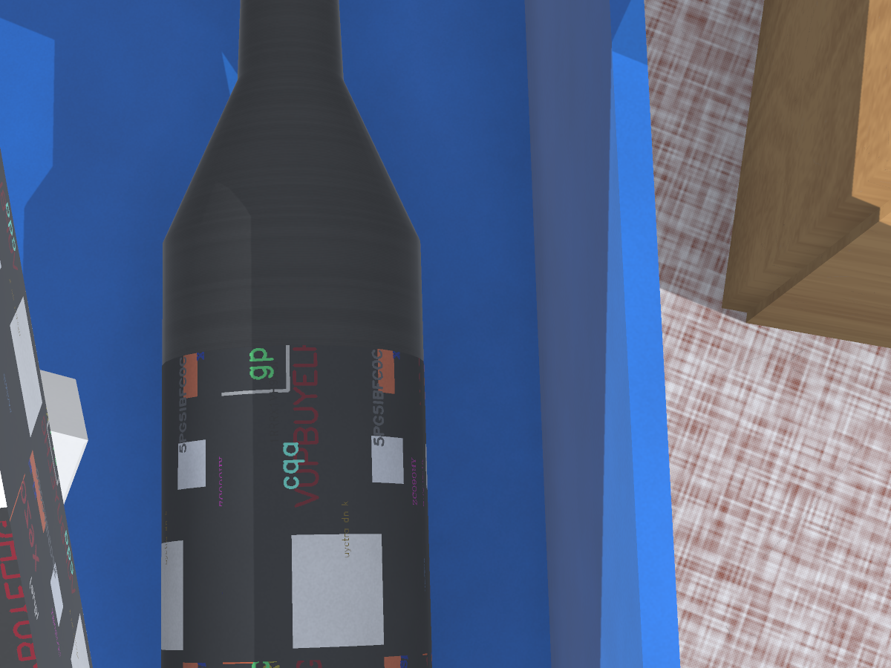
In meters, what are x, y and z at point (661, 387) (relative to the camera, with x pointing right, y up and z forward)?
(0.045, -0.011, 0.320)

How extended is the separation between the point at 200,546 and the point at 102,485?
0.08 meters

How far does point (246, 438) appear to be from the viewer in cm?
40.6

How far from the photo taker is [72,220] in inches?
19.31

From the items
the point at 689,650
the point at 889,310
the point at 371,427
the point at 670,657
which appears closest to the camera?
the point at 670,657

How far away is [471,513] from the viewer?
480mm

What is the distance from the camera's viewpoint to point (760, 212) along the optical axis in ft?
1.52

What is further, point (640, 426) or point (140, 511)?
point (140, 511)

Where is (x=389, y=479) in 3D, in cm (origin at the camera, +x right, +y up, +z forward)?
(-1.5, -3.9, 41.6)

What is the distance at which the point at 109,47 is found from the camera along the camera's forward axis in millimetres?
501

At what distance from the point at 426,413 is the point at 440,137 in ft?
0.30

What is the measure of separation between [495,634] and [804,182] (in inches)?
6.62

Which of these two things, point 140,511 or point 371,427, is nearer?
point 371,427

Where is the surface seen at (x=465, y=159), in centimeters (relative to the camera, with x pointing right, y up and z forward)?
(0.6, 5.7, 50.0)

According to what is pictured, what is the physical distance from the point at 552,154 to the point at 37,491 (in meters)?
0.21

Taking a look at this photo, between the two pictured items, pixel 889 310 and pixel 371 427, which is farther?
pixel 889 310

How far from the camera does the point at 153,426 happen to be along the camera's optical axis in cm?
48.0

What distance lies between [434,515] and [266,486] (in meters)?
0.09

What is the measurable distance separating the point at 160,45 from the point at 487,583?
20.4 centimetres

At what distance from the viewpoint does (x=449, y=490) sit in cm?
48.1

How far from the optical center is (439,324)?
0.49 meters

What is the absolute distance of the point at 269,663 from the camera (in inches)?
15.57

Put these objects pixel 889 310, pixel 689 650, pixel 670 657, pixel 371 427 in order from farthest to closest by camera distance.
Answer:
1. pixel 689 650
2. pixel 889 310
3. pixel 371 427
4. pixel 670 657
